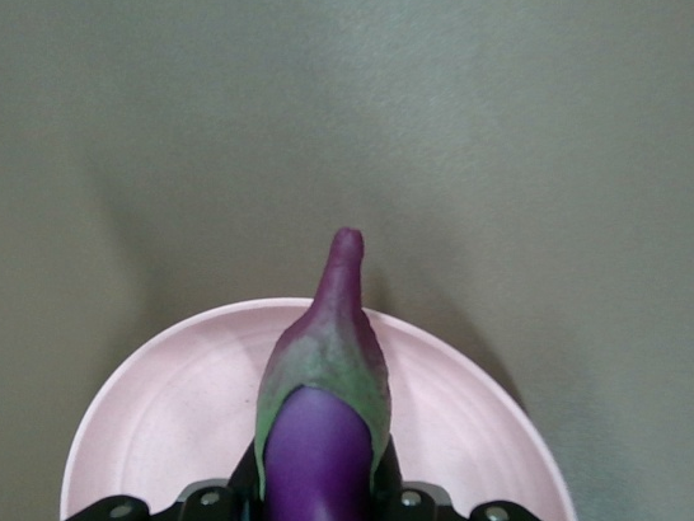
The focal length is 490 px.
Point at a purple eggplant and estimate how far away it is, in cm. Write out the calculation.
Position in the image: (322, 405)
Edges: (257, 410), (390, 412)
Size in pixels = √((390 − 257)² + (412 − 410)²) = 133 px
Real size ≈ 3.6 cm
Distance from the camera = focal length × real size / size in pixels = 490 × 3.6 / 133 = 13.3 cm
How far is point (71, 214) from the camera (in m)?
0.214
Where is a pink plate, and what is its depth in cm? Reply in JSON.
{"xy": [167, 425], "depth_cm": 20.2}
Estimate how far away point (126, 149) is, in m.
0.206
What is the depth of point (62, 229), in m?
0.215
